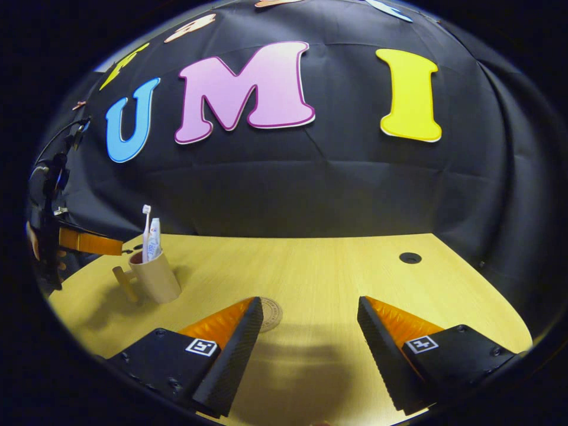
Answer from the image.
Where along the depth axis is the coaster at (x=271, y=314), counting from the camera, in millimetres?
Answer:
243
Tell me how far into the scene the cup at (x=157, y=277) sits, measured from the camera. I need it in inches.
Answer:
10.2
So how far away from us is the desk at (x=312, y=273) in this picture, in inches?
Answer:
13.7
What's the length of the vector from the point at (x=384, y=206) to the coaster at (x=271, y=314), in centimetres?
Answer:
38.5
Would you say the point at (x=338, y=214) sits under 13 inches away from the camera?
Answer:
No.
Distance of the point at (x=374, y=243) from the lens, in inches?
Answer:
17.2
